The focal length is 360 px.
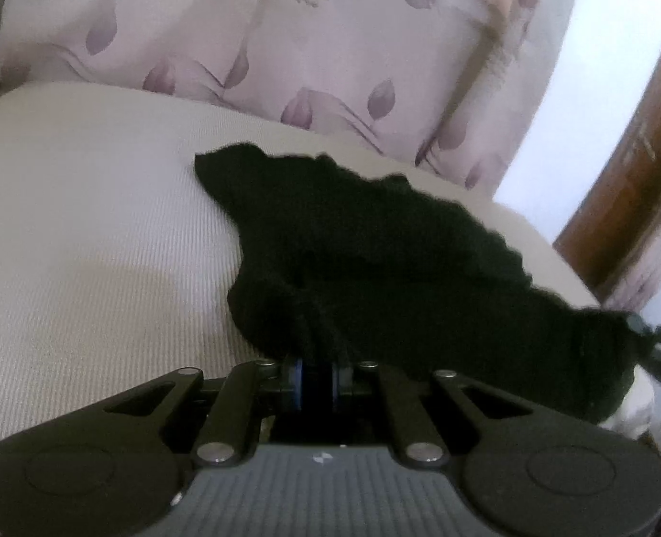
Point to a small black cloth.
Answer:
[374,269]

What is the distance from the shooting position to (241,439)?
0.06 m

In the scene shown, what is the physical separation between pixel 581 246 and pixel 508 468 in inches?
52.00

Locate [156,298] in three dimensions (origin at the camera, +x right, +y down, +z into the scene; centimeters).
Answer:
(-11.6, 2.0, 21.7)

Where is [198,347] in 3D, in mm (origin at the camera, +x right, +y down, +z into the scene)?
(-81, 49, 205)

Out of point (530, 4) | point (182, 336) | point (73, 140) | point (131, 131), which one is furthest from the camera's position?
point (530, 4)

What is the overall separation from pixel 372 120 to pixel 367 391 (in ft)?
2.08

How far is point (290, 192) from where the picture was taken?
369 millimetres

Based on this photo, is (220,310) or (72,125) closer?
(220,310)

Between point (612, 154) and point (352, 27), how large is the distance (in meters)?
0.92

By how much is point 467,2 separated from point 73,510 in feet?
2.50

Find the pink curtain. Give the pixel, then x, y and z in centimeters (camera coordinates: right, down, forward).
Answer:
(277, 39), at (-8.3, -36.8, 48.4)

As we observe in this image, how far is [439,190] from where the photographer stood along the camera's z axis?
66.2 cm

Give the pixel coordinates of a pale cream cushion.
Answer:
[61, 255]

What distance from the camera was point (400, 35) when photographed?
527 millimetres

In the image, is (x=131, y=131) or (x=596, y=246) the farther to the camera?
(x=596, y=246)

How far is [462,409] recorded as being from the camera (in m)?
0.07

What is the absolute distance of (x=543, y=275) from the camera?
0.57 m

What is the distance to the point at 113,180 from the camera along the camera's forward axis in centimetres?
28.9

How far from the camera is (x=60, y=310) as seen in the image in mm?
174
